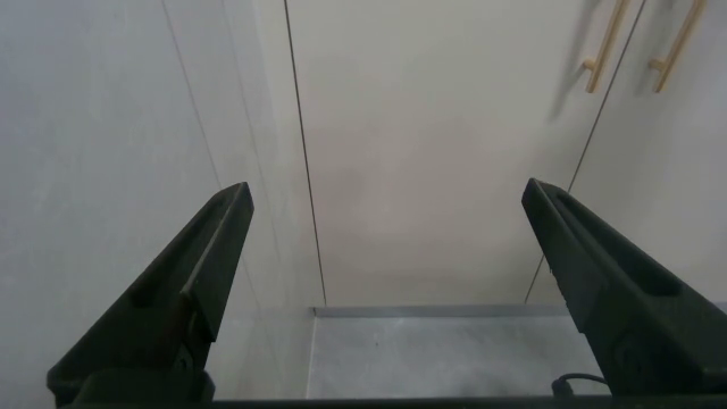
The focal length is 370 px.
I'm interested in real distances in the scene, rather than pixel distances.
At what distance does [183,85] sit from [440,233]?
0.45m

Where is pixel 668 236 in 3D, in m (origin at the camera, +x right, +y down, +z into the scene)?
(0.515, 0.046, 0.612)

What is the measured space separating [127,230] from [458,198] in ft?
1.48

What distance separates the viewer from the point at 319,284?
65.2cm

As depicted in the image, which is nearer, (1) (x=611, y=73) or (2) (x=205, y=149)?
(2) (x=205, y=149)

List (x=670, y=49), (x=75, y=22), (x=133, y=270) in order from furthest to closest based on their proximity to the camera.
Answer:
(x=670, y=49), (x=133, y=270), (x=75, y=22)

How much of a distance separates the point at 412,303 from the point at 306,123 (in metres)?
0.41

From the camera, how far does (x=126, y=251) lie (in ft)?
0.58

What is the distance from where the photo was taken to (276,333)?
1.499 feet

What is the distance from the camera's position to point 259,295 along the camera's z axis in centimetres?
38.7

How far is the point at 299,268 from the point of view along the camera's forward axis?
60.4 cm

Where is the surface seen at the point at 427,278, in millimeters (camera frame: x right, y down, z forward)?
(117, 124, 659)

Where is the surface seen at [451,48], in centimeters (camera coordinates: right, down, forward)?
(10.1, -18.1, 41.3)

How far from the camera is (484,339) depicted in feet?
2.50

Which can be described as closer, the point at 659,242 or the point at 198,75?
the point at 198,75

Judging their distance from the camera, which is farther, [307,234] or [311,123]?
[307,234]

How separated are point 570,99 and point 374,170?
0.871ft

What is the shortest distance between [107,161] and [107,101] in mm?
26

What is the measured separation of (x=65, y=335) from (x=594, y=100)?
555mm

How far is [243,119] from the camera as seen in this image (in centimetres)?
33.4

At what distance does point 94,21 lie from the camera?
0.15 meters

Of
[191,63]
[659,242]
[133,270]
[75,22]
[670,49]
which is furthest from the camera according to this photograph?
[659,242]

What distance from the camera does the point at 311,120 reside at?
459mm
